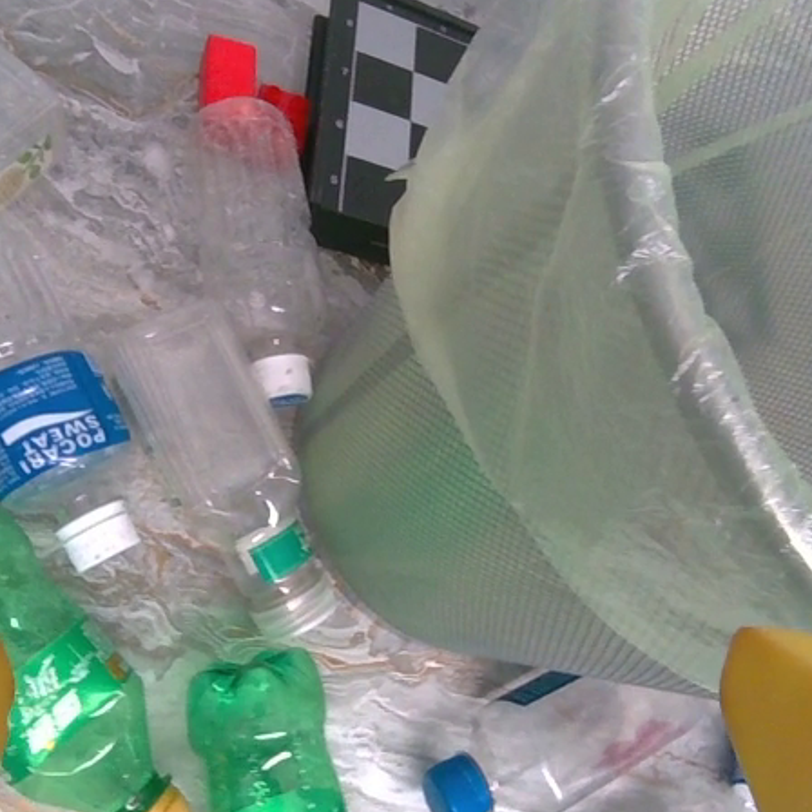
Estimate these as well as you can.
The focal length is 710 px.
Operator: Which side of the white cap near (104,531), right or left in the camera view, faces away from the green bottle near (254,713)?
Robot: left
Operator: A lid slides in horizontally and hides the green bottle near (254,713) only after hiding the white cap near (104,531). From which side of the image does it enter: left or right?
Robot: left
